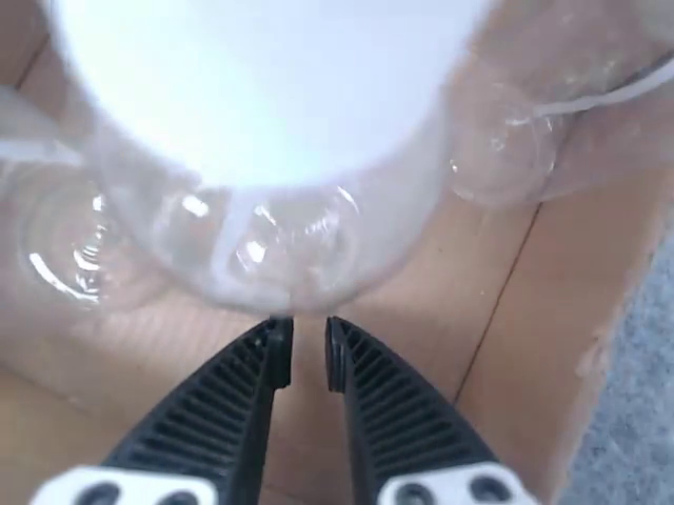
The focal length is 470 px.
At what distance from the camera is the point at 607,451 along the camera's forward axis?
0.142 m

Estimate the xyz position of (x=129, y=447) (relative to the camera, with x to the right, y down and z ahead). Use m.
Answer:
(-0.038, 0.034, 0.084)

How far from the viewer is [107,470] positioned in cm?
7.7

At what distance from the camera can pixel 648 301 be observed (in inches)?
5.85

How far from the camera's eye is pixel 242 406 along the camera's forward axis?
9.7 centimetres

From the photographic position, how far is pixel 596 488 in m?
0.141

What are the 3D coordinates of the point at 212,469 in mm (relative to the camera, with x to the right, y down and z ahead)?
(-23, 37, 82)

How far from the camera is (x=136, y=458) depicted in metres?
0.082

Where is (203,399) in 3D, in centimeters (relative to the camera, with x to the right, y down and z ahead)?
(-2.9, 3.0, 9.8)

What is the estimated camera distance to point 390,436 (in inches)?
3.57

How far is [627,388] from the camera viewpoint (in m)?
0.145

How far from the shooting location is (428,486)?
0.075 meters

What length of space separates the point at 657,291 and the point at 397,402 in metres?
0.102
